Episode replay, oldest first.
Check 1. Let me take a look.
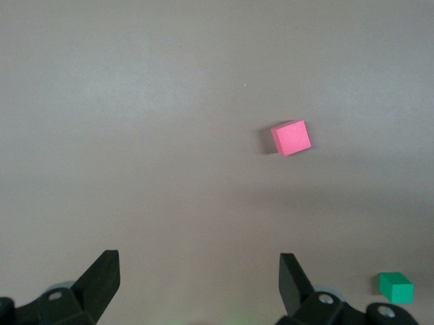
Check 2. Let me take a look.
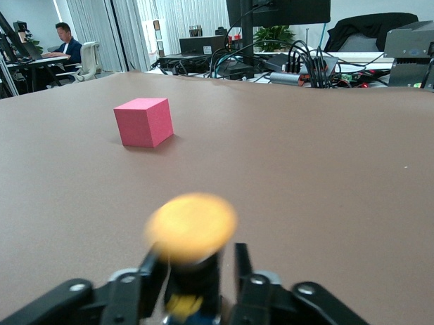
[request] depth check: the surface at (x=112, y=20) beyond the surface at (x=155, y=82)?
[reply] Yes.
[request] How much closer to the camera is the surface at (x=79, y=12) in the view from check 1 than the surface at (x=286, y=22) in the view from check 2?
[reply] 29.0 cm.
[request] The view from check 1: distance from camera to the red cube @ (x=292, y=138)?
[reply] Approx. 56.8 cm.
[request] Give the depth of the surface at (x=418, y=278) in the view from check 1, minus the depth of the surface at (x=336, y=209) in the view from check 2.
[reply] 44.1 cm.
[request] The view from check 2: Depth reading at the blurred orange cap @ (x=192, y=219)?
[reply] Approx. 12.4 cm.
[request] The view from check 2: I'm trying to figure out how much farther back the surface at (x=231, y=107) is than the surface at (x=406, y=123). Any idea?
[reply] Approx. 16.0 cm.
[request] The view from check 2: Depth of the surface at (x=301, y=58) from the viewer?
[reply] Approx. 68.9 cm.
